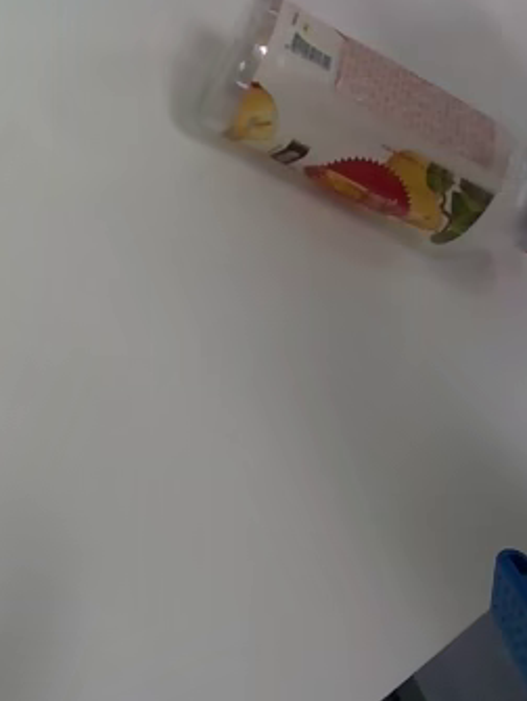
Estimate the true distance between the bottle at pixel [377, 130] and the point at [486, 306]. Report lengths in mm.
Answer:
125
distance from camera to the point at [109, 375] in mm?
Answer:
342
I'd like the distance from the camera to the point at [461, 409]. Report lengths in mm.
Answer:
420
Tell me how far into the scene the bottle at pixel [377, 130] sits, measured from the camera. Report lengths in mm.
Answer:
383
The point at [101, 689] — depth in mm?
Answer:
297
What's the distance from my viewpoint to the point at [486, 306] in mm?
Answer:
454
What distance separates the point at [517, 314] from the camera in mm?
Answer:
462
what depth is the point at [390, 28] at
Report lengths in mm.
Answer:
503
